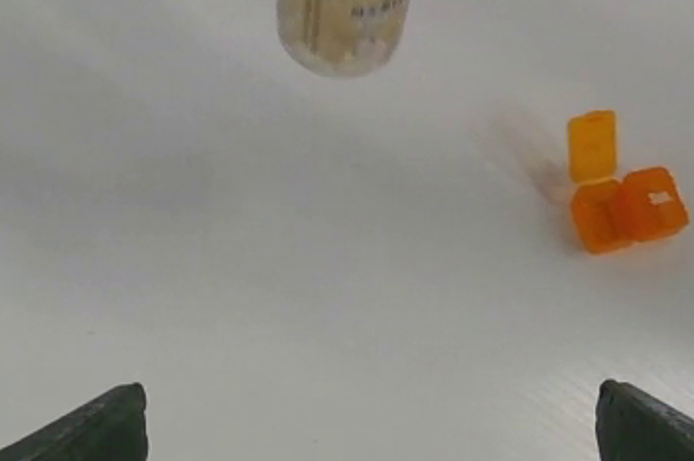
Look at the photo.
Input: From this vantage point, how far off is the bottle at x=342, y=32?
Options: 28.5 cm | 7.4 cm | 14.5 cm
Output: 28.5 cm
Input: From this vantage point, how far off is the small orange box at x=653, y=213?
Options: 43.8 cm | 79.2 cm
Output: 43.8 cm
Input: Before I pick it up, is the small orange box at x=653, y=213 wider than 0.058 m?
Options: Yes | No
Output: No
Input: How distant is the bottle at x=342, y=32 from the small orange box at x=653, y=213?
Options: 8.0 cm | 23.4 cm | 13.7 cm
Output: 23.4 cm
